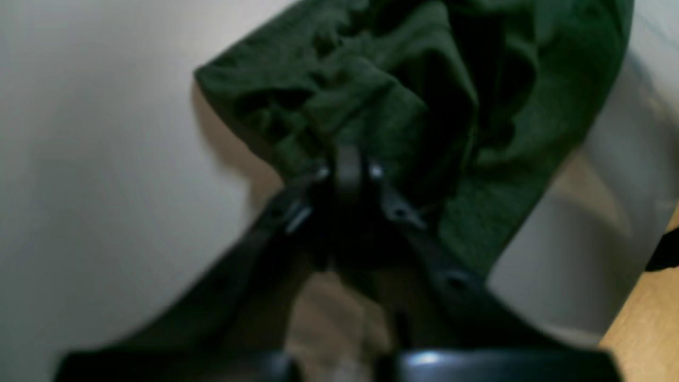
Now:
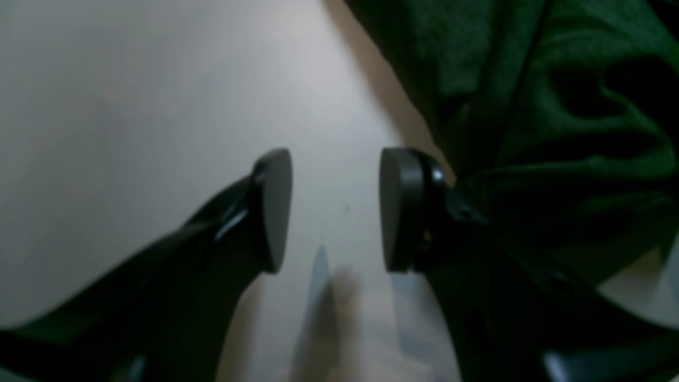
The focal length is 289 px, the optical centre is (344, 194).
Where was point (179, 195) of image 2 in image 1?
[90, 235]
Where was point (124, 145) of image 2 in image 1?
[37, 196]
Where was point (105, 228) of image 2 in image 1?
[21, 273]
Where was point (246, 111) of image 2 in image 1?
[148, 158]
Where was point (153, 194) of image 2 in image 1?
[66, 237]
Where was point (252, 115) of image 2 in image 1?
[154, 160]
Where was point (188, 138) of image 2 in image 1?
[97, 185]
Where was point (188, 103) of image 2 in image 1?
[95, 155]
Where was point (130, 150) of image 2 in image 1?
[43, 200]
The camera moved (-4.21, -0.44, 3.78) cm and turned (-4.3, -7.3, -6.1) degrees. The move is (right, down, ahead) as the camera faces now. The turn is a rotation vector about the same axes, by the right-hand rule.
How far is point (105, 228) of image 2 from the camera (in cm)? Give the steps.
In image 1: (21, 273)
Lens distortion: too large to triangulate
Depth by eye ≈ 14.6 cm
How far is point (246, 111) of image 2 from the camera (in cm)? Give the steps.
In image 1: (148, 158)
Lens distortion: small
Without the rotation = (148, 158) rotated by (4.3, 7.3, 6.1) degrees = (201, 122)
Shift in x = 201 − 246 = -45 px
Pixels from centre = 201 − 344 = -143 px
Depth = (focal length × move right − pixels from centre × move ahead) / shift = (289 × (-4.21) − (-143) × 3.78) / (-45) = (-1216.69 − (-540.54)) / (-45) = -676.15 / (-45) = 15.0 cm
